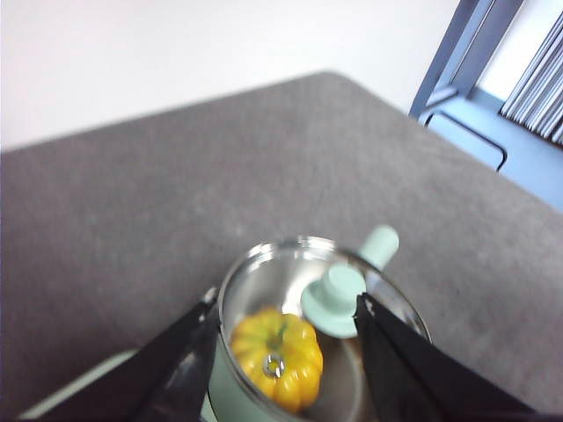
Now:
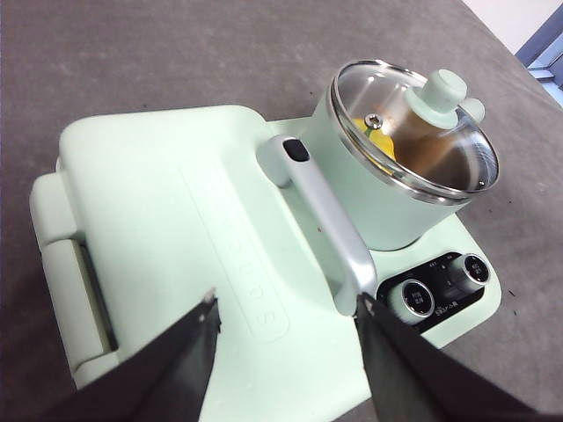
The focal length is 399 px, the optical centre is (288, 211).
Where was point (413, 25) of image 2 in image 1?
[309, 123]
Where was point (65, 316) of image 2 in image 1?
out of view
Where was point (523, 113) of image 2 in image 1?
[440, 179]
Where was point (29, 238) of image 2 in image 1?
out of view
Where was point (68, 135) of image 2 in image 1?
out of view
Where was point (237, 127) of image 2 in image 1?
hidden
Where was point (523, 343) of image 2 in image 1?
out of view
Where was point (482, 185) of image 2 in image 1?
hidden
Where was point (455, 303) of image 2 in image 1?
out of view
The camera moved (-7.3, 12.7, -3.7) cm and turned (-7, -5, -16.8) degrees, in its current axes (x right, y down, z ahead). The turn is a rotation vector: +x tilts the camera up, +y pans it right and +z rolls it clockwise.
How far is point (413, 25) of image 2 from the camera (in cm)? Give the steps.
Match in image 1: (309, 123)
Lens distortion: small
Without the rotation = (309, 123) rotated by (7, 5, 16.8) degrees = (378, 85)
Shift in y = 85 − 25 = 60 px
Pixels from centre = 85 − 211 = -126 px
Depth = (focal length × move down − pixels from centre × move ahead) / shift = (399 × 12.7 − (-126) × (-3.7)) / 60 = (5067.3 − 466.2) / 60 = 4601.1 / 60 = 76.7 cm
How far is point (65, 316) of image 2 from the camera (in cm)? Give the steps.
Match in image 1: out of view, so can't triangulate
Estimated depth ≈ 23.2 cm
